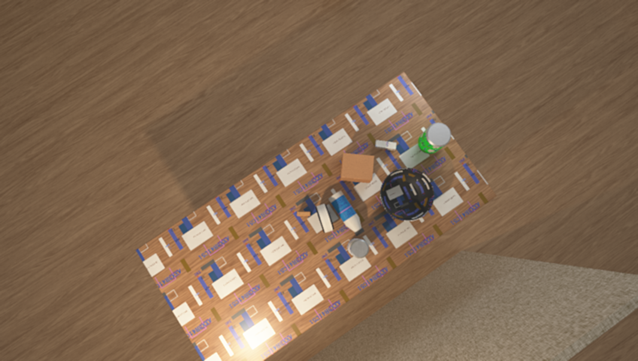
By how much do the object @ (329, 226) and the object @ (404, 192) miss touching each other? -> 16.1 cm.
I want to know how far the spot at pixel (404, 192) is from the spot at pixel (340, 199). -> 21.2 cm.
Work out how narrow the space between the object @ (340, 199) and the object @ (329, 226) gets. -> 1.7 cm.
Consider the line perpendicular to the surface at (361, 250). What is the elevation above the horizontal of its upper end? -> 90°.
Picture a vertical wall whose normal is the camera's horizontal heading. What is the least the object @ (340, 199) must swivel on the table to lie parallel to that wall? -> 57°.
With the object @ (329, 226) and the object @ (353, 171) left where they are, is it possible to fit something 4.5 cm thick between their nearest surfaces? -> Yes.
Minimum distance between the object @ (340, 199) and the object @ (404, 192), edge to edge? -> 8.1 cm.
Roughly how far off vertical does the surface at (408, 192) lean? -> 90°.
